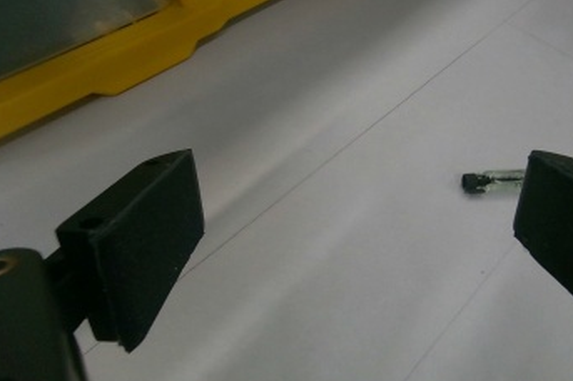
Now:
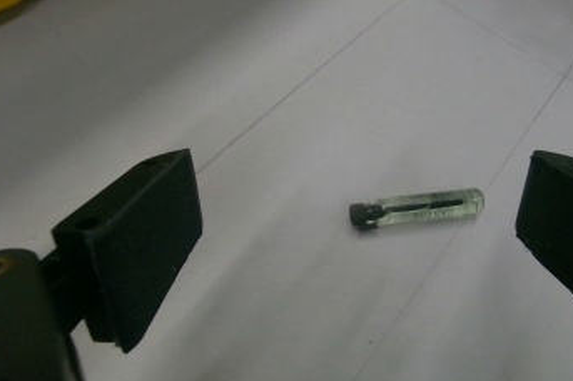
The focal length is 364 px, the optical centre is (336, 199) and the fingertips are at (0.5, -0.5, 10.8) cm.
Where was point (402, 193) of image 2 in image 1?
[503, 167]
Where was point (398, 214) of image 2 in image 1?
[501, 183]
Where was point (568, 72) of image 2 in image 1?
out of view
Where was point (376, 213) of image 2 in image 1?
[485, 180]
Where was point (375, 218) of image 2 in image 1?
[483, 184]
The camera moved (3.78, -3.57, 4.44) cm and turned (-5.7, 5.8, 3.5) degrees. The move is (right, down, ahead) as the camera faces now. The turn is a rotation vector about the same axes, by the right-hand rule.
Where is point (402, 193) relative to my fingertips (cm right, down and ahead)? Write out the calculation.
In image 1: (503, 167)
Lens distortion: small
Without the rotation = (503, 167) rotated by (5.7, -5.8, -3.5) degrees = (459, 123)
Shift in y = 123 − 193 = -70 px
Pixels from centre = 123 − 199 = -76 px
Depth = (focal length × move down − pixels from centre × move ahead) ÷ shift = (364 × (-3.57) − (-76) × 4.44) ÷ (-70) = (-1299.48 − (-337.44)) ÷ (-70) = -962.04 ÷ (-70) = 13.7 cm
Right of the camera = (x − centre x) × depth ÷ focal length = (402 − 336) × 13.7 ÷ 364 = 2.5 cm
Down from the camera = (y − centre y) × depth ÷ focal length = (193 − 199) × 13.7 ÷ 364 = -0.2 cm
Offset = (right, down, depth) − fingertips = (2.5, -0.2, 13.7) − (0.5, -0.5, 10.8) = (2.0, 0.3, 2.9) cm
Between the fingers? no
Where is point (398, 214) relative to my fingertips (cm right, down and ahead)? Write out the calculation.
In image 1: (501, 183)
Lens distortion: small
Without the rotation = (501, 183) rotated by (5.7, -5.8, -3.5) degrees = (458, 139)
Shift in y = 139 − 214 = -75 px
Pixels from centre = 139 − 199 = -60 px
Depth = (focal length × move down − pixels from centre × move ahead) ÷ shift = (364 × (-3.57) − (-60) × 4.44) ÷ (-75) = (-1299.48 − (-266.4)) ÷ (-75) = -1033.08 ÷ (-75) = 13.8 cm
Right of the camera = (x − centre x) × depth ÷ focal length = (398 − 336) × 13.8 ÷ 364 = 2.4 cm
Down from the camera = (y − centre y) × depth ÷ focal length = (214 − 199) × 13.8 ÷ 364 = 0.6 cm
Offset = (right, down, depth) − fingertips = (2.4, 0.6, 13.8) − (0.5, -0.5, 10.8) = (1.9, 1.1, 3.0) cm
Between the fingers? no
